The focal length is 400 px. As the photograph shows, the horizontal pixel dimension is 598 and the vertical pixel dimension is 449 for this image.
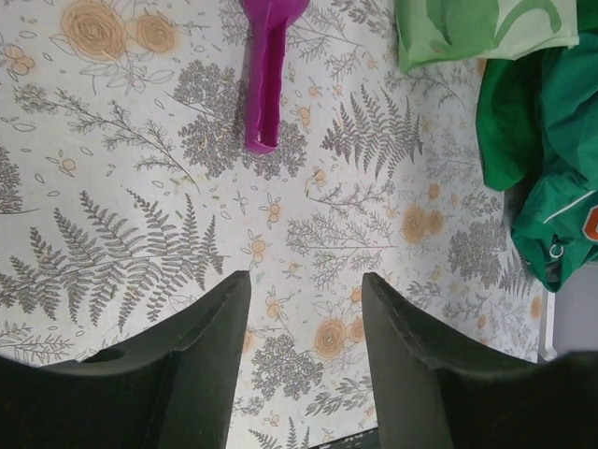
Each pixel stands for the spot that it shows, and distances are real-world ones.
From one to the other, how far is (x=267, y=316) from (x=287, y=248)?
64 millimetres

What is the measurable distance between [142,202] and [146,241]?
0.095 ft

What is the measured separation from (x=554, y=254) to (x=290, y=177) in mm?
497

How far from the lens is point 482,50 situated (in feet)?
1.524

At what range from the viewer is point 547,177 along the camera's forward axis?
536 millimetres

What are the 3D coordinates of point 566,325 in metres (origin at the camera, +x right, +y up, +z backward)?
(0.496, -0.188, -0.718)

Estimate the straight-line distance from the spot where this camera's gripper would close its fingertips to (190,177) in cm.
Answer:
19.7

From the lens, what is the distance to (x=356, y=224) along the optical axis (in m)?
0.421

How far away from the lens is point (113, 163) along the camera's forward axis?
28.4 centimetres

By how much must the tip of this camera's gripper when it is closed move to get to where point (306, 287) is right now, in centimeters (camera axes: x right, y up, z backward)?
(0.5, -4.0, -23.7)

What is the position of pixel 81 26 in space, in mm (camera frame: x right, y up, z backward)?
(-144, 131, -270)

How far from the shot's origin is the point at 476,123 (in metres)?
0.547

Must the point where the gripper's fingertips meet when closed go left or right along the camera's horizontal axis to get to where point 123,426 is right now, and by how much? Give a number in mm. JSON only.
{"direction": "left", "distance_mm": 27}

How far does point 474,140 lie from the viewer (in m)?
0.546

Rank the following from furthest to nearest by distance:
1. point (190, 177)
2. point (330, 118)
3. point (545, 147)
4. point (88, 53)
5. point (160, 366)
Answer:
1. point (545, 147)
2. point (330, 118)
3. point (190, 177)
4. point (88, 53)
5. point (160, 366)

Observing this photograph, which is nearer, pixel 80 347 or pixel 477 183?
pixel 80 347

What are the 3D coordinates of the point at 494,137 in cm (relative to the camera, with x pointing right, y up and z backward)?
(27.7, 12.4, -55.7)

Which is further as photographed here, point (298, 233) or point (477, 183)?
point (477, 183)

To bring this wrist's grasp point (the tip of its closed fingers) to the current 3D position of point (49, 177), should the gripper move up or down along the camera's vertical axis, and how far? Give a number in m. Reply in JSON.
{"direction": "up", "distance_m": 0.051}

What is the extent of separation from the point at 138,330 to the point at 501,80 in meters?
0.557

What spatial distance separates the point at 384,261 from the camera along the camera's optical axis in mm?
448

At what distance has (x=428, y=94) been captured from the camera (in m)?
0.485

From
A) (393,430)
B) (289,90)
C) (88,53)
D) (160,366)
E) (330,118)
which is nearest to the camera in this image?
(160,366)

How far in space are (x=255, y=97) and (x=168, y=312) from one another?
0.182 meters

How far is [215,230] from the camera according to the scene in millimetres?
330

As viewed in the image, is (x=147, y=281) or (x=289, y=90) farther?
(x=289, y=90)

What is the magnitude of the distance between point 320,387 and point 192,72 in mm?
312
